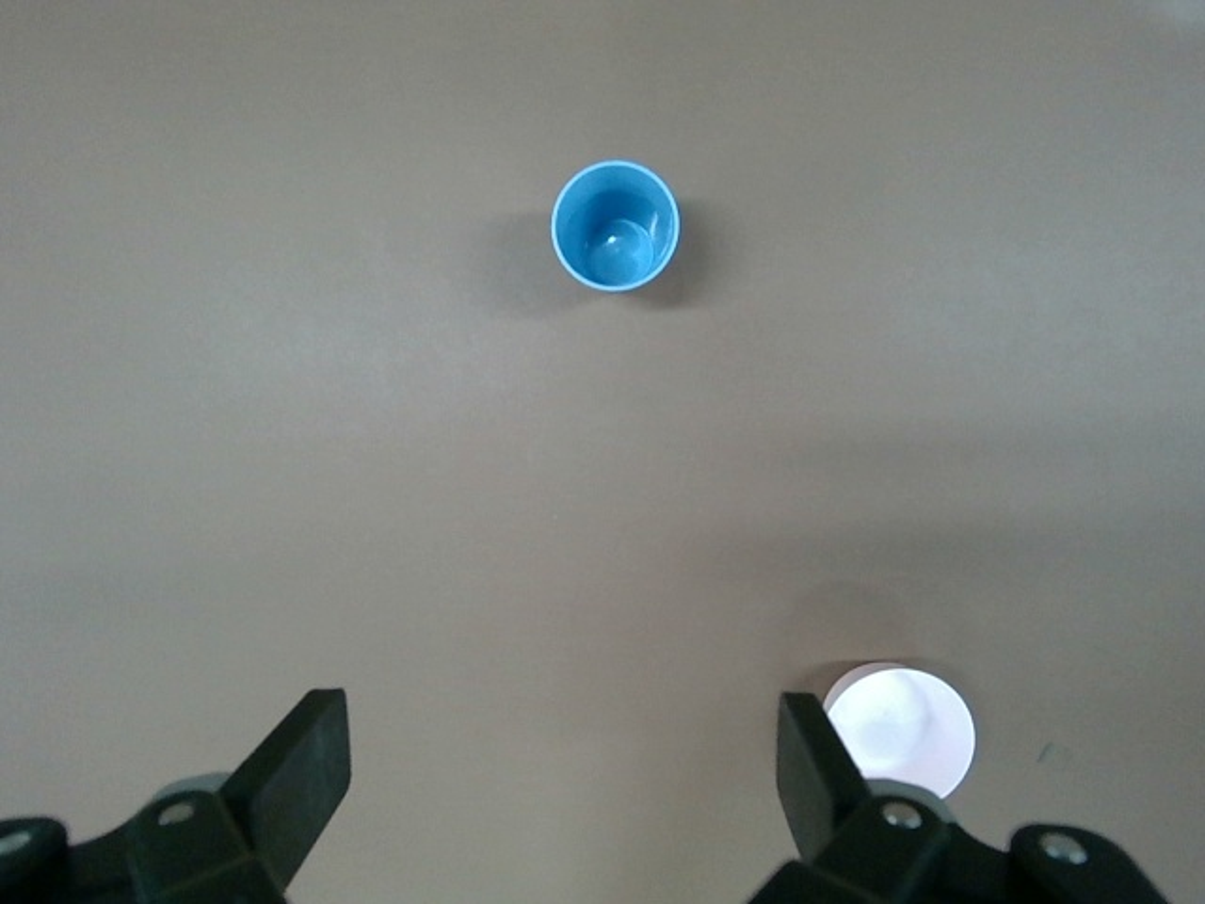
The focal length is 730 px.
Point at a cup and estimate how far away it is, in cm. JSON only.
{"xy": [616, 221], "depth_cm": 56.4}
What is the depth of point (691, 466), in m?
0.584
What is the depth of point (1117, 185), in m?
0.552
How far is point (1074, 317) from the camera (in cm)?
56.2
